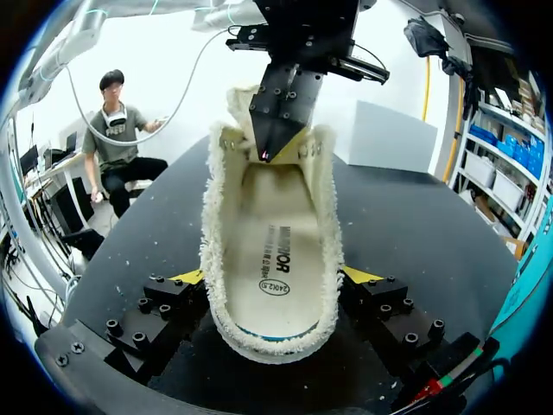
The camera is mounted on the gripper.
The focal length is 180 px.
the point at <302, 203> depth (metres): 0.18
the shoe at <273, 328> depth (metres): 0.07
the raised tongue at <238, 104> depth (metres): 0.16
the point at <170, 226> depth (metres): 0.17
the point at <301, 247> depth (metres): 0.13
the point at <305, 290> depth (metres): 0.10
